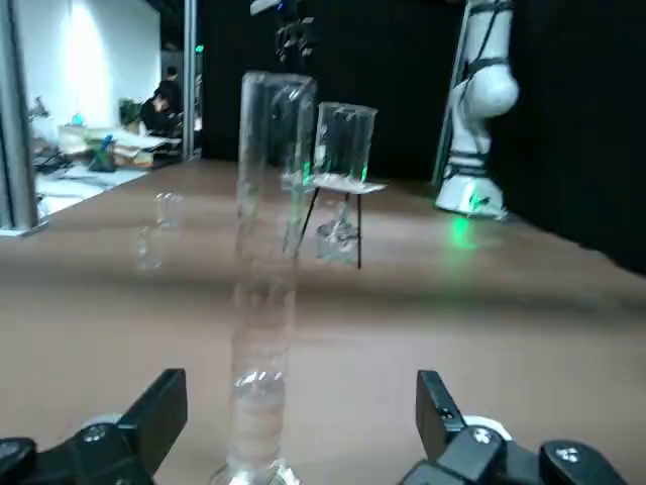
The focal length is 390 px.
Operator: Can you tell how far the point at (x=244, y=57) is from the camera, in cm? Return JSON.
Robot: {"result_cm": 163.1}
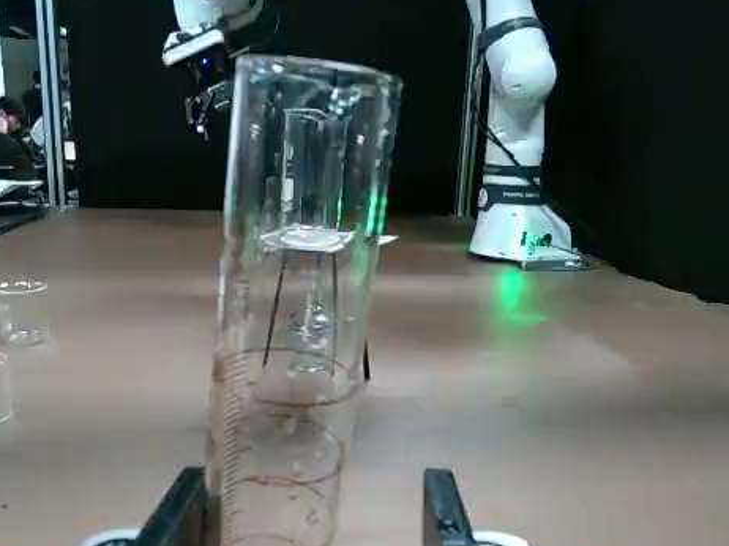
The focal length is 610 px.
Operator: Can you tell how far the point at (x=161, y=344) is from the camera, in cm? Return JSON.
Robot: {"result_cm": 65.5}
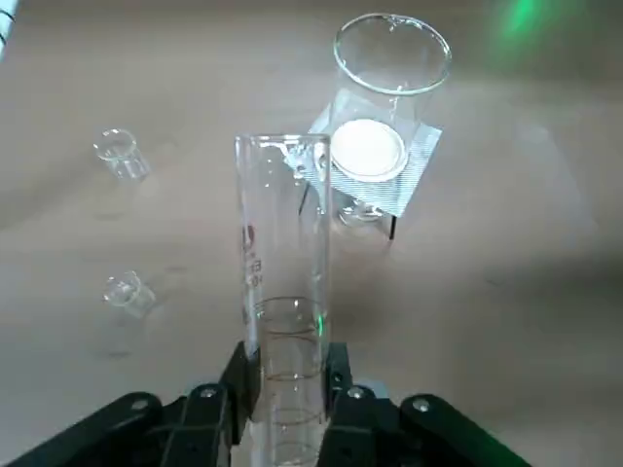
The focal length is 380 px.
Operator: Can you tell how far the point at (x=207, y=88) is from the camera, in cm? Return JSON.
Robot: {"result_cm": 60.0}
